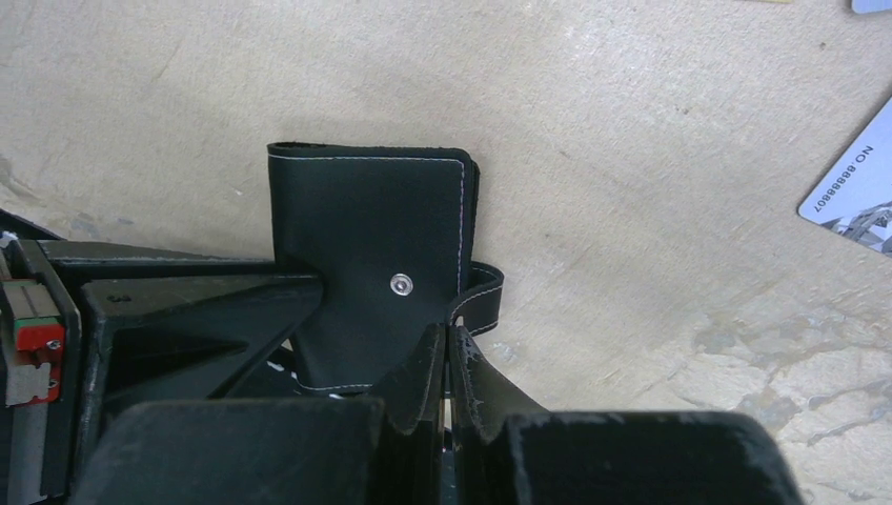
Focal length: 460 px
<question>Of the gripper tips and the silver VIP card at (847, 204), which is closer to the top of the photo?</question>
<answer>the silver VIP card at (847, 204)</answer>
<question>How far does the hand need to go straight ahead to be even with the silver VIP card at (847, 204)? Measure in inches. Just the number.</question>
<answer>1.5</answer>
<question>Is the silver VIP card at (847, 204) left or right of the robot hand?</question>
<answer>right</answer>
